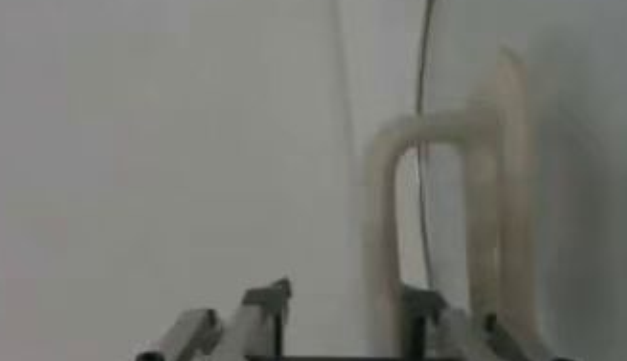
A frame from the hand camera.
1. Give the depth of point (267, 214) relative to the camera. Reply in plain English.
I'd estimate 508 millimetres.
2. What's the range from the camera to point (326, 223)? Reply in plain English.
I'd estimate 514 millimetres.
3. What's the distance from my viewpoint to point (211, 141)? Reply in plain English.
502 millimetres, roughly.
